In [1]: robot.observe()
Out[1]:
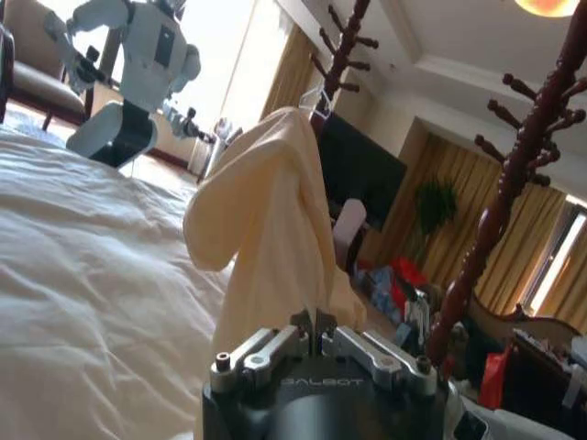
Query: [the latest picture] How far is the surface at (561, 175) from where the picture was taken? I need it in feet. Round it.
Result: 13 feet
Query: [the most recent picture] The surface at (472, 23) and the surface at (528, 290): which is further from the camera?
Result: The surface at (528, 290)
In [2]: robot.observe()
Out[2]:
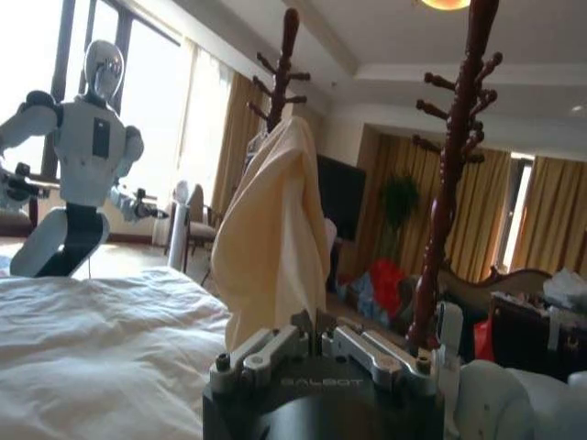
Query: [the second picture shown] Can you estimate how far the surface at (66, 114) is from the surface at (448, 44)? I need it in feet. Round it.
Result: 11 feet
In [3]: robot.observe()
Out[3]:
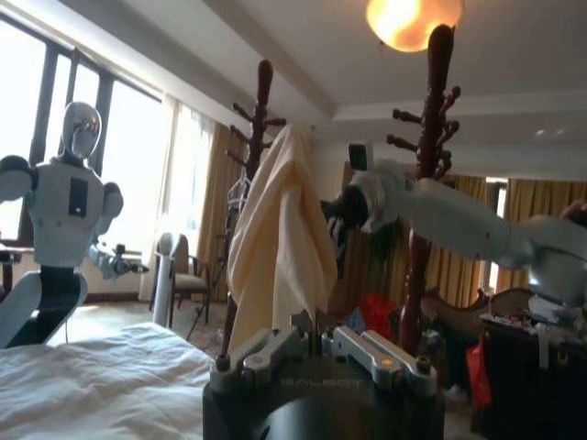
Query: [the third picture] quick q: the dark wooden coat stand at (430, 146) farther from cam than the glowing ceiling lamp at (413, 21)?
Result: No
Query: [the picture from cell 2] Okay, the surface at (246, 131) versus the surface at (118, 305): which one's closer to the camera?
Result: The surface at (118, 305)
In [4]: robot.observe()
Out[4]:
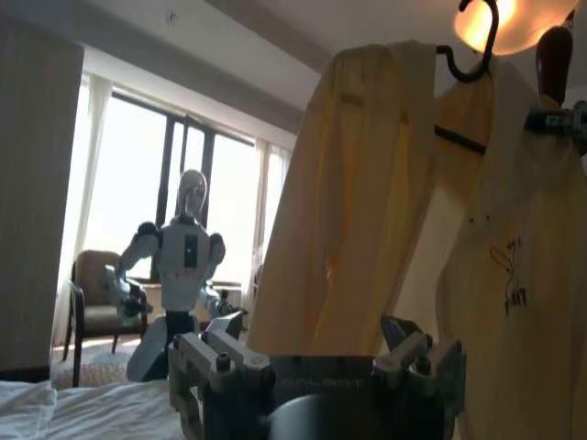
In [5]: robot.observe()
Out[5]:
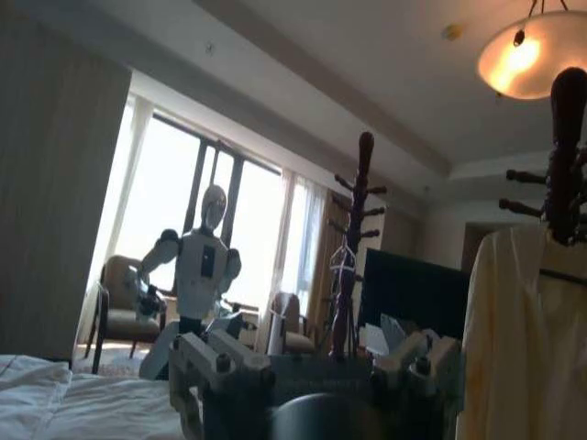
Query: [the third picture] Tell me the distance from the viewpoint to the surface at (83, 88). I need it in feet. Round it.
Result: 12 feet
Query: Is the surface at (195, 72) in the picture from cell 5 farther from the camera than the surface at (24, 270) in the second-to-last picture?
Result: Yes
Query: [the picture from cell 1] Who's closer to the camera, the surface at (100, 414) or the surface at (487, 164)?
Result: The surface at (100, 414)
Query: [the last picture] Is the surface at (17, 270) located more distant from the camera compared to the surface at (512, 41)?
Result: Yes
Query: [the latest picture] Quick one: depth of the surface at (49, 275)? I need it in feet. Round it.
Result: 9 feet
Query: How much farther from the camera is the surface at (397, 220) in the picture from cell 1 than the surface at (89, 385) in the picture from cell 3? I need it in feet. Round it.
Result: 15 feet
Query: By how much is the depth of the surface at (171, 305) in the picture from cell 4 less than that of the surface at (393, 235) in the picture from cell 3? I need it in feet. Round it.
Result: 12 feet
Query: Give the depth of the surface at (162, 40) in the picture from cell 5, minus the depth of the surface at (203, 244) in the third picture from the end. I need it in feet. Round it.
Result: -7 feet
